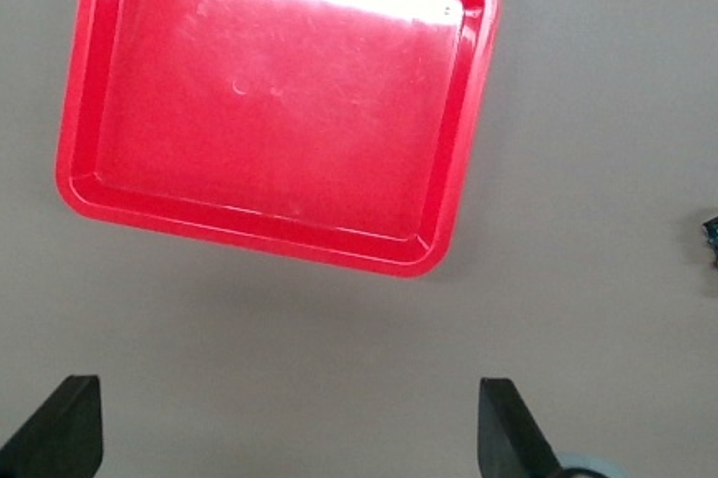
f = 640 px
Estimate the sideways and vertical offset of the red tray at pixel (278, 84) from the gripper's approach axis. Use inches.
1.4 left, 3.3 up

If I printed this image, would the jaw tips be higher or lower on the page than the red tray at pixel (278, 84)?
lower

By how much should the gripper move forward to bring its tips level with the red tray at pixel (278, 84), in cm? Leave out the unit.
38.4

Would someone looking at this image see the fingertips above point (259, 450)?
yes

